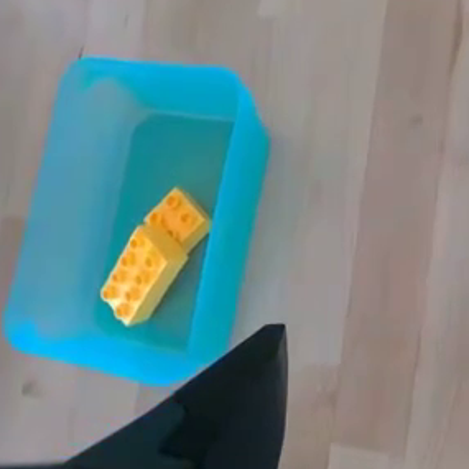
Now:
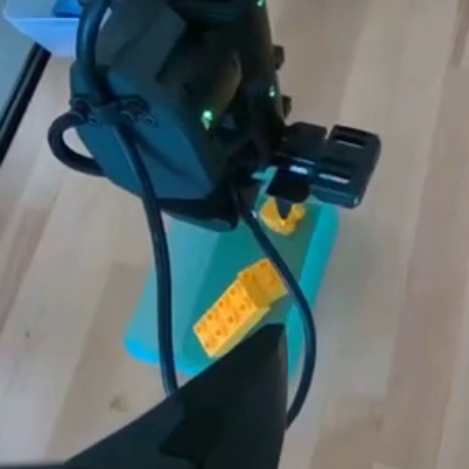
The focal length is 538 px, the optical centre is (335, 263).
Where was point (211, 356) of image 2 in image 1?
[128, 325]
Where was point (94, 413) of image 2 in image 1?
[5, 401]
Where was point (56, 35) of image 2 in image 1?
out of view
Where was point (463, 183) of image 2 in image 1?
[426, 75]
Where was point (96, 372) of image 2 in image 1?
[0, 353]
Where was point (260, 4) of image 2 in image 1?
out of view
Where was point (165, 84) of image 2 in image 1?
moved
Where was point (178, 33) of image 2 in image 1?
out of view
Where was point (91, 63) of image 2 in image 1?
moved
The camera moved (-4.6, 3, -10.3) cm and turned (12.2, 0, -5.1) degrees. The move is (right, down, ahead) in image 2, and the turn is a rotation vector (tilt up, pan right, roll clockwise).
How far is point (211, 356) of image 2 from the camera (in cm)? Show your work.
Same point in image 1: (128, 325)
Lens distortion: small
With the camera's turn undone = (128, 325) rotated by (-12.2, 0, 5.1) degrees = (108, 426)
Shift in x = 108 - 211 = -103 px
Pixels from centre = 108 - 335 = -227 px
Depth = (focal length * move right - pixels from centre * move ahead) / shift = (538 * (-4.6) - (-227) * (-10.3)) / (-103) = (-2474.8 - 2338.1) / (-103) = -4812.9 / (-103) = 46.7 cm
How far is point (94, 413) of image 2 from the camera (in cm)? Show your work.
Same point in image 1: (5, 401)
Lens distortion: small
With the camera's turn undone = (5, 401) rotated by (-12.2, 0, 5.1) degrees = (-37, 498)
Shift in x = -37 - 94 = -131 px
Pixels from centre = -37 - 335 = -372 px
Depth = (focal length * move right - pixels from centre * move ahead) / shift = (538 * (-4.6) - (-372) * (-10.3)) / (-131) = (-2474.8 - 3831.6) / (-131) = -6306.4 / (-131) = 48.1 cm
